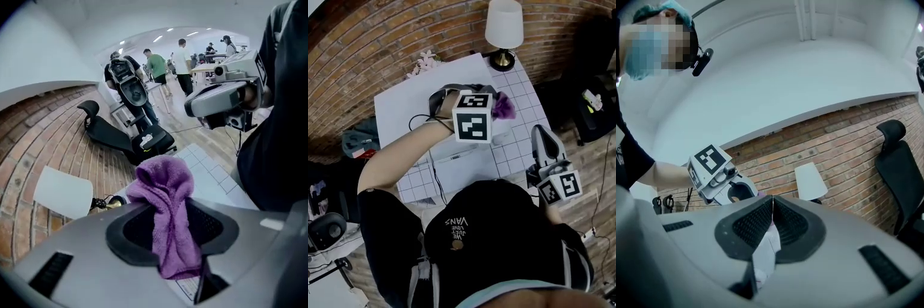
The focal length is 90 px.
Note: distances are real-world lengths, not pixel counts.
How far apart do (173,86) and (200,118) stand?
4044 millimetres

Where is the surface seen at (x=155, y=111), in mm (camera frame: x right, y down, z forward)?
(3, -1219, 2446)

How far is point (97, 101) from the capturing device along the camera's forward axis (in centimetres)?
140.5

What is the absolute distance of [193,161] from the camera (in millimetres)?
407

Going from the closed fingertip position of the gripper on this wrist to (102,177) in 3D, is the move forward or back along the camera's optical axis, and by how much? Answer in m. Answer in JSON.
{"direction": "forward", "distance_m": 0.501}

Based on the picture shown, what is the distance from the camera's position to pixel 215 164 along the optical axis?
354 millimetres

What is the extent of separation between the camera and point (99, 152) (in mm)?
747

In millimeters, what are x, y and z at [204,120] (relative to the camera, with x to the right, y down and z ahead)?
(97, -67, 155)

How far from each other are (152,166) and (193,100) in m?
0.095

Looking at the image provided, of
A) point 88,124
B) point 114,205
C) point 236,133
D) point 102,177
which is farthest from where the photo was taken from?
point 236,133

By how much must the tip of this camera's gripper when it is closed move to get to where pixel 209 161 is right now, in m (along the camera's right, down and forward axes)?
(0.231, -0.015, 0.264)

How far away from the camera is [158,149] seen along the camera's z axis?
0.976 meters

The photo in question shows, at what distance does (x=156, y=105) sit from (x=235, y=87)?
9.506ft

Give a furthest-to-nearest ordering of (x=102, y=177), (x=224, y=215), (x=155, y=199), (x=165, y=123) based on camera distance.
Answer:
(x=165, y=123) → (x=102, y=177) → (x=155, y=199) → (x=224, y=215)

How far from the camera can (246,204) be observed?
206 mm

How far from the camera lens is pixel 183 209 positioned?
89mm

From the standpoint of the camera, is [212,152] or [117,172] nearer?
[117,172]

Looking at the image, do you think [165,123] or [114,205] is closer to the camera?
[114,205]

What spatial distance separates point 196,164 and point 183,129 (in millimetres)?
1349

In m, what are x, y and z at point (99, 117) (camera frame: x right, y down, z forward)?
(-0.621, -0.398, 0.922)

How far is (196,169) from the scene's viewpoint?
376 millimetres

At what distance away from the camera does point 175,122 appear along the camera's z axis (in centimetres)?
180.0

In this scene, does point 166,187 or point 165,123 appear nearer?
point 166,187

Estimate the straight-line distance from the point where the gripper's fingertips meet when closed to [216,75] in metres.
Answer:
0.218

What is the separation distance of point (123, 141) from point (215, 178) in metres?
0.867

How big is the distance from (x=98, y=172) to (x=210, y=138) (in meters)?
1.462

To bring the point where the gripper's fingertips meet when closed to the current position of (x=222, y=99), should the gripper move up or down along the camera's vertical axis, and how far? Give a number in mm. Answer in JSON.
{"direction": "up", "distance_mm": 122}
